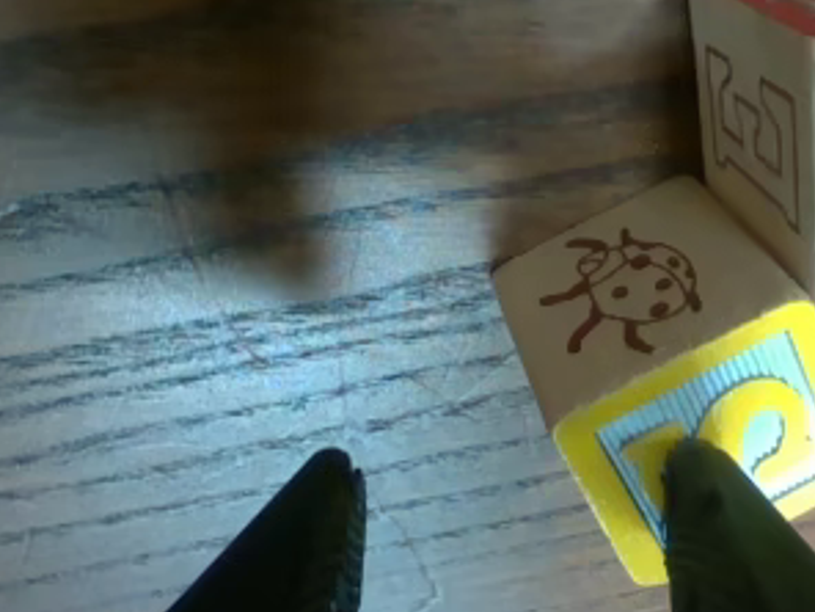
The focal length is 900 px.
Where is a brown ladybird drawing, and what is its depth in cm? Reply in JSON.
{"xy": [640, 277], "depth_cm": 10.2}
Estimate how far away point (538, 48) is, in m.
0.10
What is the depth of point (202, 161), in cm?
10.1
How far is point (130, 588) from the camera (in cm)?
12.4
